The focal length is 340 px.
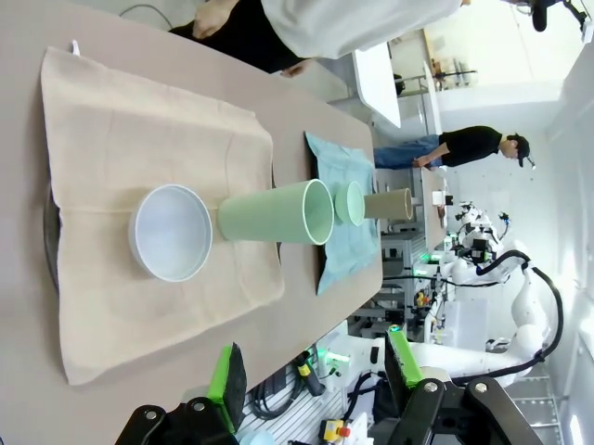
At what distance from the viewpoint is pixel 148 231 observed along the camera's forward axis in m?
0.42

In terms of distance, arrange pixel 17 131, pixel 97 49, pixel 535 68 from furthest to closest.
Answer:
pixel 535 68 > pixel 97 49 > pixel 17 131

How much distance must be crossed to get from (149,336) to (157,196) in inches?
7.50

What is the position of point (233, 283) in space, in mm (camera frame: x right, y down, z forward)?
(-101, 93, 574)

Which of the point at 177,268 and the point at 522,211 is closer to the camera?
the point at 177,268

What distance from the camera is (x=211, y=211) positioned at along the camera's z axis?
0.53 meters

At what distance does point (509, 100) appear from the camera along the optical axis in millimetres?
3492

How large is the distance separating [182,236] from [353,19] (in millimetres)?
676

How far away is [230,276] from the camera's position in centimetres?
56.9

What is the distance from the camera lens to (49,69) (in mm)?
291

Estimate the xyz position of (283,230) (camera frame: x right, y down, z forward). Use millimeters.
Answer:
(-11, 1, 470)

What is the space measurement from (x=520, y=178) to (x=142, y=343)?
4.93 metres

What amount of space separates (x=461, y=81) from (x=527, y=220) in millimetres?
2129

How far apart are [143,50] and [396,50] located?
430.5 cm

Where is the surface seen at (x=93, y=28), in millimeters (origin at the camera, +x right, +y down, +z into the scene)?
(-267, -271, 339)

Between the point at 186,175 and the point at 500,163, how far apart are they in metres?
4.71

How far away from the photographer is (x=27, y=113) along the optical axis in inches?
10.69

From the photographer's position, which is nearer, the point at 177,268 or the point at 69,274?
the point at 69,274

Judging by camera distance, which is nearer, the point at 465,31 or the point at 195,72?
the point at 195,72

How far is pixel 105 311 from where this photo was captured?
357 millimetres

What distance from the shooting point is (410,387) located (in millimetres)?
94

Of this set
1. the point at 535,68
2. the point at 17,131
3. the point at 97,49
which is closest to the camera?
the point at 17,131

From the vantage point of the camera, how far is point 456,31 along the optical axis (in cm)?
349.9
